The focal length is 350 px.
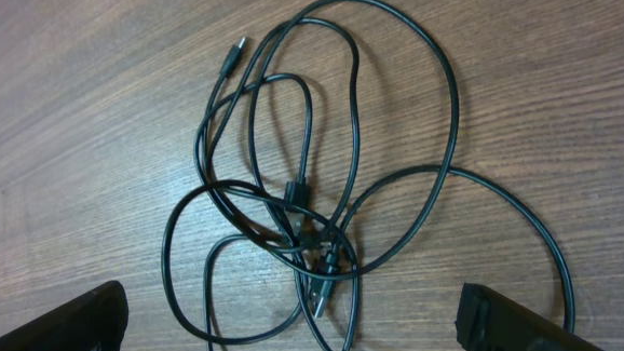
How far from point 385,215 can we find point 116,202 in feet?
0.671

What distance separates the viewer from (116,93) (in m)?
0.275

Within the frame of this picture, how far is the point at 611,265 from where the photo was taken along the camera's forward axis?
0.473 feet

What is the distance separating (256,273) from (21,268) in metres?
0.250

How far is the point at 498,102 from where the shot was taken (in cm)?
16.6

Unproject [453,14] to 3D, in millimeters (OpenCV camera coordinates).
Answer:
(72, -81, 178)

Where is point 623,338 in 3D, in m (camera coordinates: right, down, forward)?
(0.121, 0.063, 0.141)

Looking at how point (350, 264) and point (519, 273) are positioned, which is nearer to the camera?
point (519, 273)

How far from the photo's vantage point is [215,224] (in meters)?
0.223

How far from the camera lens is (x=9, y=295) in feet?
1.001

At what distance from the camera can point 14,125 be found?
33.2 cm

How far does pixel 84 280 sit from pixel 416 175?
261mm

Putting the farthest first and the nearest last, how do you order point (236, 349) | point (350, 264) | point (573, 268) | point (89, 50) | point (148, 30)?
point (89, 50) > point (148, 30) > point (236, 349) > point (350, 264) > point (573, 268)

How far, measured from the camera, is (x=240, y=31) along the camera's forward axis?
0.757ft

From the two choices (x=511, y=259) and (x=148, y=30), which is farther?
(x=148, y=30)

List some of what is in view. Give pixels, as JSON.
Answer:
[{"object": "tangled cables", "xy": [312, 227]}]

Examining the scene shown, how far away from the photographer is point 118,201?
10.27 inches

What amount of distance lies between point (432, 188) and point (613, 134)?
7.4cm
